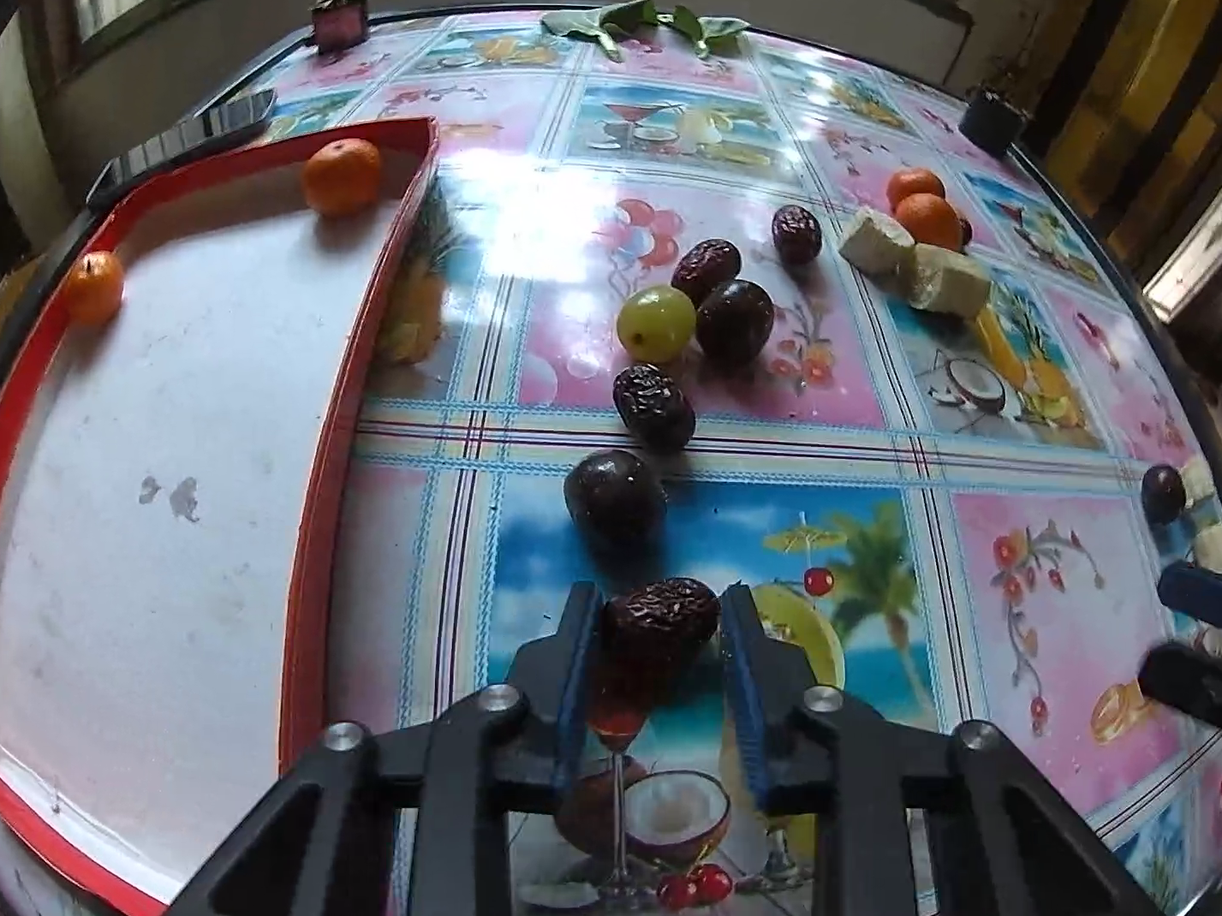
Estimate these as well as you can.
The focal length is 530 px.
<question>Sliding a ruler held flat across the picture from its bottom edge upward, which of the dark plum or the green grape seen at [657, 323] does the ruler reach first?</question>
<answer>the dark plum</answer>
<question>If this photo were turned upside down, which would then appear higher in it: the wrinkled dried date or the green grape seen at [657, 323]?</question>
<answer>the wrinkled dried date</answer>
